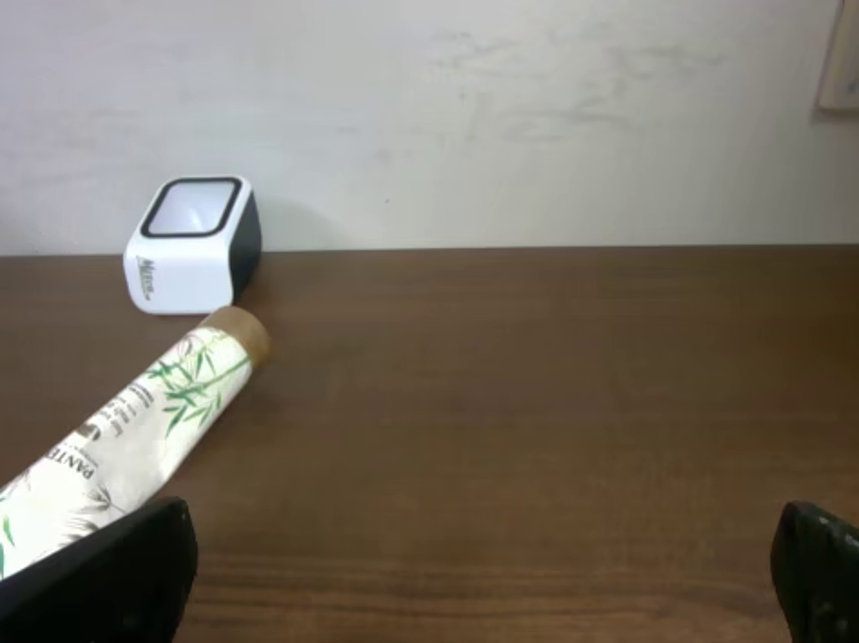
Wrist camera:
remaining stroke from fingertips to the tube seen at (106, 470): 16.2 cm.
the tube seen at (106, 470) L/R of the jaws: Left.
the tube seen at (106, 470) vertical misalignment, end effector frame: 12.2 cm down.
